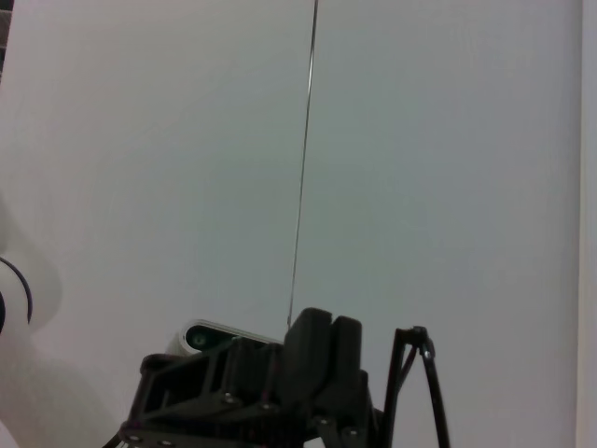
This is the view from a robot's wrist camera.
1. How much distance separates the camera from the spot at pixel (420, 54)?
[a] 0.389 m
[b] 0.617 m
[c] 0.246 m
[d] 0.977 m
[b]
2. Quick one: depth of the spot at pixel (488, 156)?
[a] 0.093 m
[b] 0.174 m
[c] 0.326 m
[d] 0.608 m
[d]
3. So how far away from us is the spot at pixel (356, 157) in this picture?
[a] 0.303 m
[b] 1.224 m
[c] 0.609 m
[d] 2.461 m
[c]
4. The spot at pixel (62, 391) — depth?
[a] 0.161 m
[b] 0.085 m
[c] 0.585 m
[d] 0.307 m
[c]
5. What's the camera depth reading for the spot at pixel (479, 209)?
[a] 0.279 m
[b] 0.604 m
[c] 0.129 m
[b]
